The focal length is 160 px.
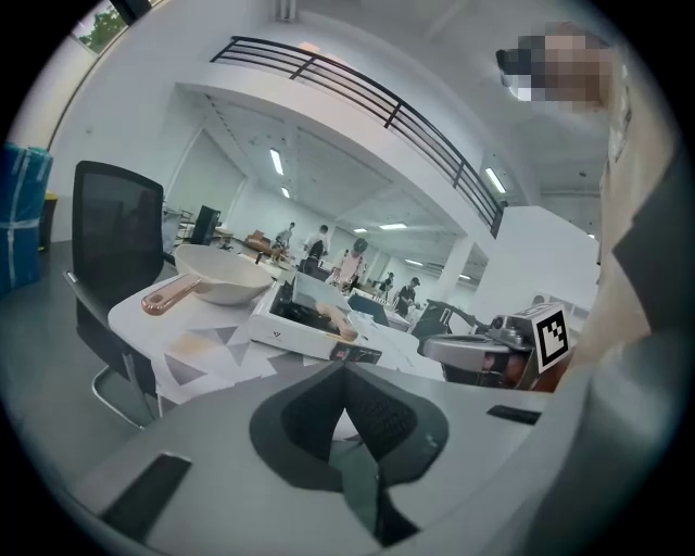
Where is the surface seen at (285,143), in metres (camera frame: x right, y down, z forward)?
(-1.270, -2.750, 2.686)

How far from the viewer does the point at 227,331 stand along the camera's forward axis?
1.006 ft

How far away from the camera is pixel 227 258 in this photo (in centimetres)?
52.7

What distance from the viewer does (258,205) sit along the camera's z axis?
5.166m

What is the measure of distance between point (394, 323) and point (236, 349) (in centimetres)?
259.0

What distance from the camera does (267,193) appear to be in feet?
16.949

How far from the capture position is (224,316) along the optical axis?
0.344m

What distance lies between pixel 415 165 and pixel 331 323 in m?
2.507

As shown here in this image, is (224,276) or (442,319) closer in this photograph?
(224,276)

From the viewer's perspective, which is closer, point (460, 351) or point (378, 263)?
point (460, 351)

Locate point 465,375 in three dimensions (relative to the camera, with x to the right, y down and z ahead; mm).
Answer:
(141, 116, 154)

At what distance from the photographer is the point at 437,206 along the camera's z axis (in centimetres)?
231.5

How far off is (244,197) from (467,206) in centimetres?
651.0

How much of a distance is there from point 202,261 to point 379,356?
2.073 ft

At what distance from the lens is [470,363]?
14.4 centimetres

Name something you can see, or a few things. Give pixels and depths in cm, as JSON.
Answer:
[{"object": "round pan", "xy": [223, 274], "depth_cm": 50.7}]

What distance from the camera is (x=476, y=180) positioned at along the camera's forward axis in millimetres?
2506

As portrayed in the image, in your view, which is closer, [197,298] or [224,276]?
[197,298]
